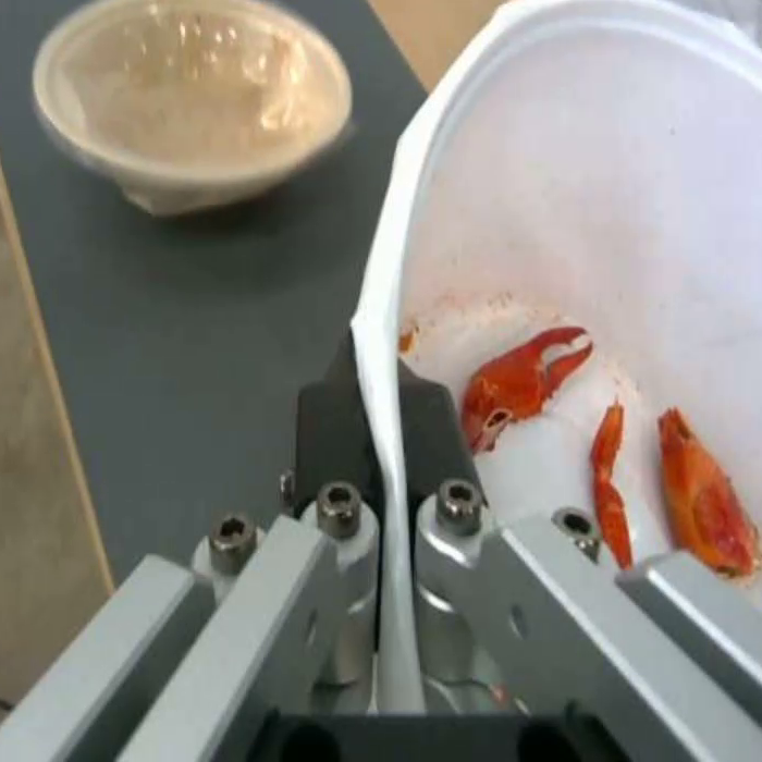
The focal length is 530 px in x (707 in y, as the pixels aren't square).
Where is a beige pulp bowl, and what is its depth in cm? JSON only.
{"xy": [194, 93], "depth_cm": 40.8}
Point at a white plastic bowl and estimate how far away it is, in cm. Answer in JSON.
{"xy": [653, 226], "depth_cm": 19.3}
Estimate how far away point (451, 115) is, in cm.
13.4
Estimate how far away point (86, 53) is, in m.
0.353
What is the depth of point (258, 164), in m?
0.331
